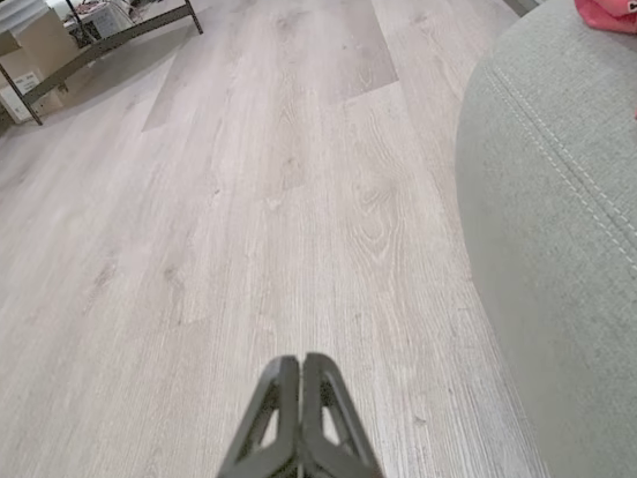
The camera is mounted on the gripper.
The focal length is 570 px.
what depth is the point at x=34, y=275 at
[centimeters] around 124.6 centimeters
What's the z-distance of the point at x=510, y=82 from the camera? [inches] around 16.6 inches
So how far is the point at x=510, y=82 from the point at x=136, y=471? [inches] around 24.3 inches
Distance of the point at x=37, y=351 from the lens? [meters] around 1.009 meters
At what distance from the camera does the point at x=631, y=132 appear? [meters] around 0.307 meters
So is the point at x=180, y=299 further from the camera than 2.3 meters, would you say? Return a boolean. false
